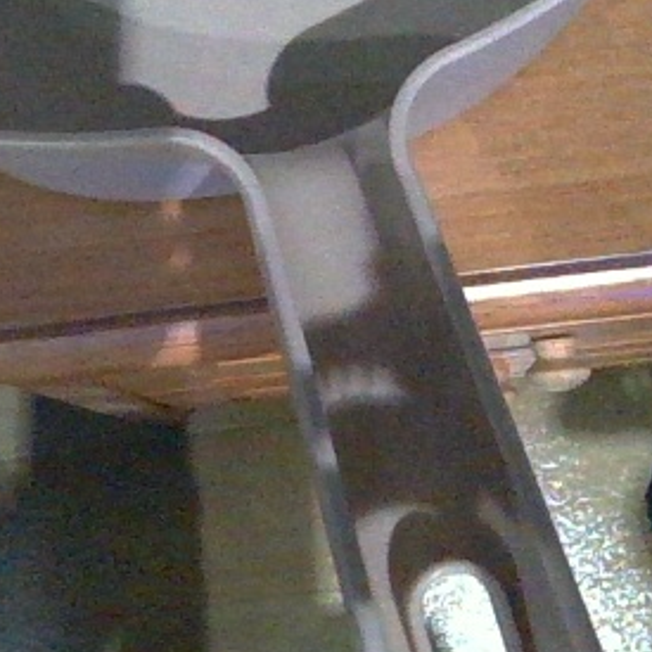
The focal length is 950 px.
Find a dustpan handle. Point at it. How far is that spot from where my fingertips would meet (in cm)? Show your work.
Where the fingertips would meet: at (270, 475), depth ≈ 10.2 cm
Dustpan handle: at (423, 475), depth ≈ 14.1 cm
Ahead = object depth − fingertip depth = 14.1 − 10.2 = 3.9 cm
Right of the fingertips ≈ 2.6 cm
Down from the fingertips ≈ 0.8 cm
Straight-line distance = √(ahead² + right² + down²) = √(3.9² + 2.6² + 0.8²) = 4.8 cm
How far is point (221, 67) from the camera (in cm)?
23.9
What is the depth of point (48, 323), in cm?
22.9
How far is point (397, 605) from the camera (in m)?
0.134
